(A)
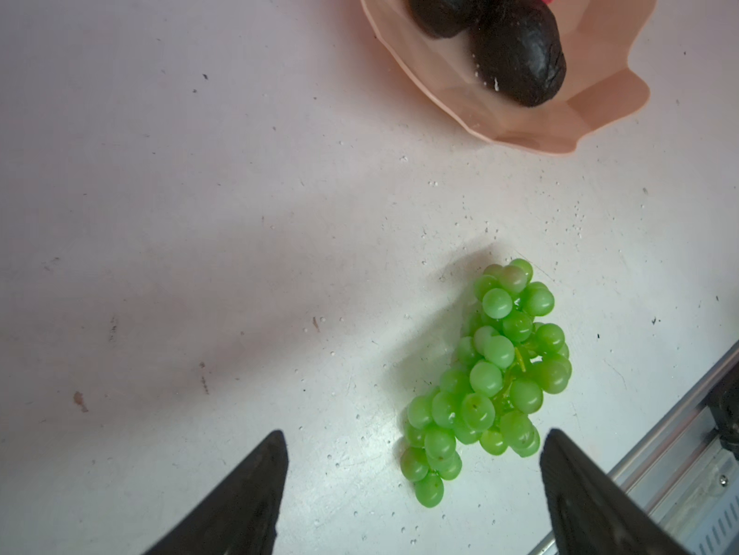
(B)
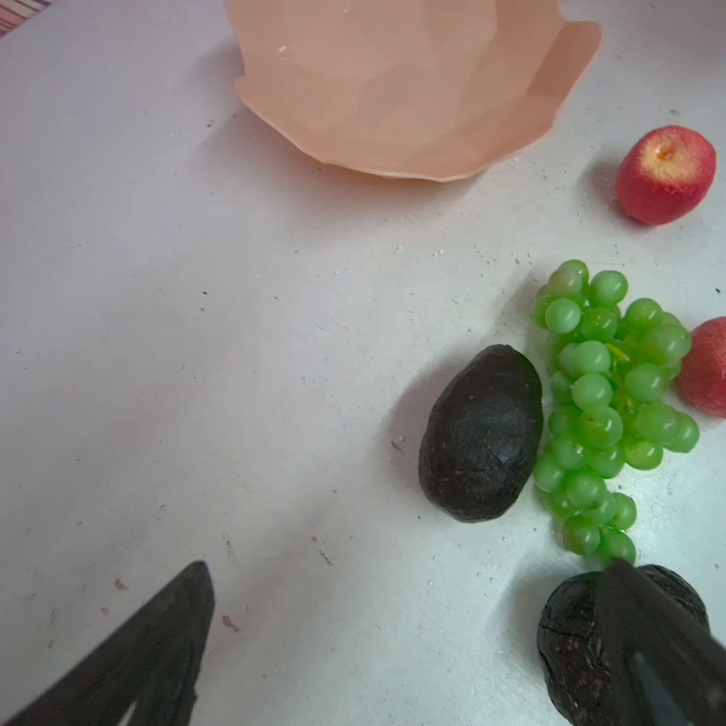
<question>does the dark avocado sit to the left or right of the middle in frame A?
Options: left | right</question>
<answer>right</answer>
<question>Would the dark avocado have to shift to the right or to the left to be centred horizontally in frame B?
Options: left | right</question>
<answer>left</answer>
